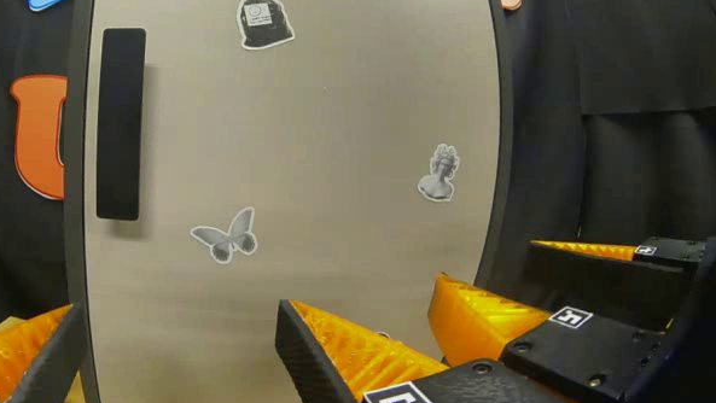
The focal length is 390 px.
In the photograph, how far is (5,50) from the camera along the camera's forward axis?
458 millimetres

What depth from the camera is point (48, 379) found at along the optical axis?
8.3 centimetres

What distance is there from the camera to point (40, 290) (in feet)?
1.897

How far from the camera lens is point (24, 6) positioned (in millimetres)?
458

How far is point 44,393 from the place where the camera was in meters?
0.076

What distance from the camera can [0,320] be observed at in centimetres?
56.2

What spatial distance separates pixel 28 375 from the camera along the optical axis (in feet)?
0.235

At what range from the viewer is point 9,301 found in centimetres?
56.3

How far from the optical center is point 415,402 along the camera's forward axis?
8.9 centimetres

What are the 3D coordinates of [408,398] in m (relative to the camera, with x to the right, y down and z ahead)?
(0.020, 0.058, 0.091)

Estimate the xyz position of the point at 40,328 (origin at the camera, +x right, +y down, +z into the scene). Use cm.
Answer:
(-10.7, 6.1, 10.0)
